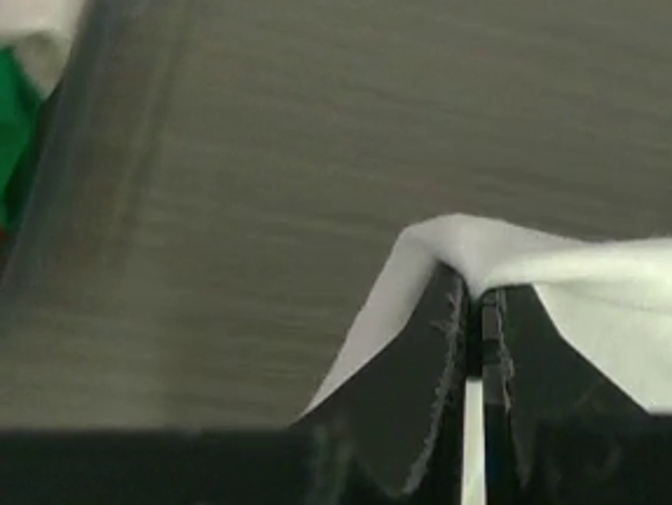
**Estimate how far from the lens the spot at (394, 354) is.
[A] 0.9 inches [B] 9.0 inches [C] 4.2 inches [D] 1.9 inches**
C

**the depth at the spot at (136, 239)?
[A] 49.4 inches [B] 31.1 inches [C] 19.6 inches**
C

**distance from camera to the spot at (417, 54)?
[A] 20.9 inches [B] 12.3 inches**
A

